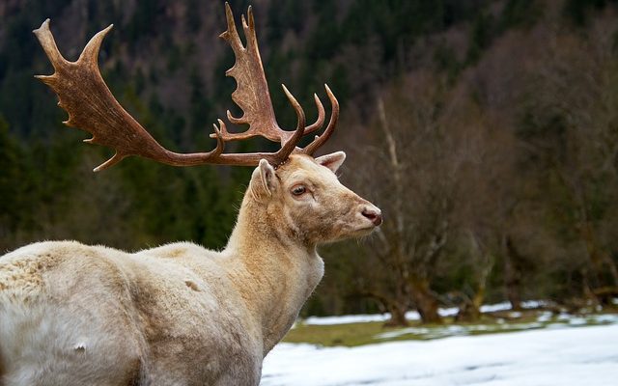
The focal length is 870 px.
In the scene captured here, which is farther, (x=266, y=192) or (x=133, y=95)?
(x=133, y=95)

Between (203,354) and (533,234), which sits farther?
(533,234)

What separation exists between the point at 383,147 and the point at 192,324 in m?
24.2

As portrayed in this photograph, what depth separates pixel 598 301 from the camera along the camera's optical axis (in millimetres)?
25578

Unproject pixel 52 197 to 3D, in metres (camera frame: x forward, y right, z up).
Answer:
(49.69, -14.70, -0.25)

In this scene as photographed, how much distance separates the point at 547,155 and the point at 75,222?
2237cm

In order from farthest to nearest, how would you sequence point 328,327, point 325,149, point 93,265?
point 325,149 > point 328,327 > point 93,265

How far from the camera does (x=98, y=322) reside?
468 centimetres

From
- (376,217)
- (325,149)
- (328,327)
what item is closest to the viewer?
(376,217)

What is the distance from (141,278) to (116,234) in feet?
104

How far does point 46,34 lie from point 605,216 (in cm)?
2892

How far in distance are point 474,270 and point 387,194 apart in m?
5.90

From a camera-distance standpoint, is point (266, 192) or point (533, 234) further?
point (533, 234)

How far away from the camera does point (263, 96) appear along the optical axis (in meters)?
8.33

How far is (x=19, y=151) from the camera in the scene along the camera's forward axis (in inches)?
2044

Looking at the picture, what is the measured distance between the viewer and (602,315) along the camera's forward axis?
22.8 meters

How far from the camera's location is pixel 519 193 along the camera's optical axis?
113 feet

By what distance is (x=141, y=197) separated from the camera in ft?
177

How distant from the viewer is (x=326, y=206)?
267 inches

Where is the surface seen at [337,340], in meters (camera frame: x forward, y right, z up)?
(18.64, 0.61, -3.17)

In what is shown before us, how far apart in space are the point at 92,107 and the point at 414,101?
26265mm

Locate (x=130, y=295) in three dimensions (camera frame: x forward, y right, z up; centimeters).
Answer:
(502, -103, -60)

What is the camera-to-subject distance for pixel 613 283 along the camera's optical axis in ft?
103
